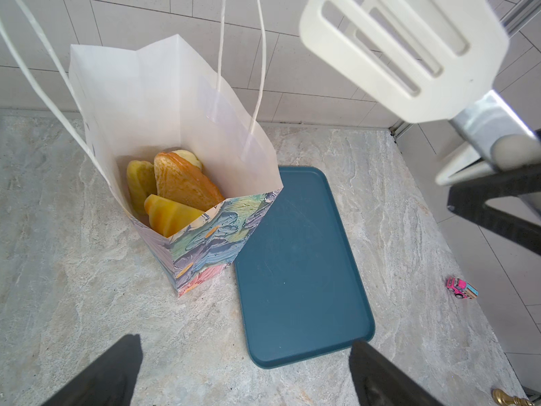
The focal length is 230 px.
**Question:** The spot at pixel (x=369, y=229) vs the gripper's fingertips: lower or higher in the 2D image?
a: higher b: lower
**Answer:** a

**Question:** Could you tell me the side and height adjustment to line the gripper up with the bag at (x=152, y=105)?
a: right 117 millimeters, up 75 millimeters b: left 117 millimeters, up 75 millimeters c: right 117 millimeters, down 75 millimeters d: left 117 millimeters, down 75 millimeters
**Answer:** b

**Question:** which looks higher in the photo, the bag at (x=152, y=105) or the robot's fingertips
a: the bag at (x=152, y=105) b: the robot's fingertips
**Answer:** a

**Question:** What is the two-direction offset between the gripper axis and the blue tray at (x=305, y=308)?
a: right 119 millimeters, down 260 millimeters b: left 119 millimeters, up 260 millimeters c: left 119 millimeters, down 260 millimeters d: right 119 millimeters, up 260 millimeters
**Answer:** a

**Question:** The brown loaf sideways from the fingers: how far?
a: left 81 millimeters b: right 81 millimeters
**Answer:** a

